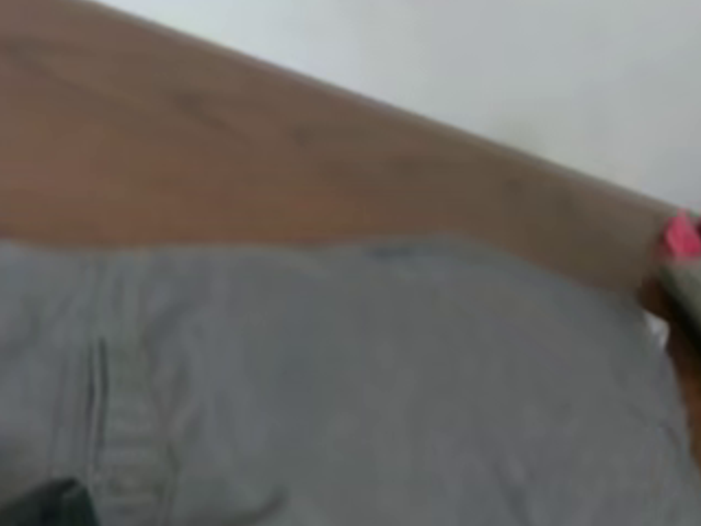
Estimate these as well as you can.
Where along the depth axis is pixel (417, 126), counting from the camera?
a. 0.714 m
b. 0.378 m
a. 0.714 m
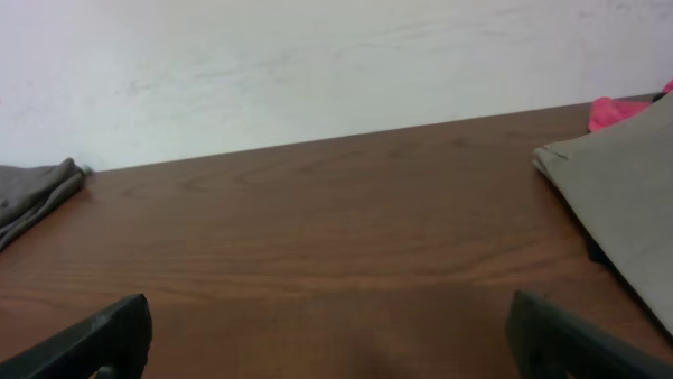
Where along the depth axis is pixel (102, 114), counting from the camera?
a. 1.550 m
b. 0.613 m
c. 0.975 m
b. 0.613 m
